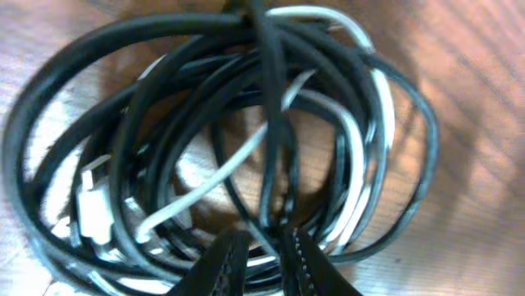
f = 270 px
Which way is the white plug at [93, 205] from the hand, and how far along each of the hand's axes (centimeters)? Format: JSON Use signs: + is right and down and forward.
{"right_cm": -5.4, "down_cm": -1.8, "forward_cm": -0.2}

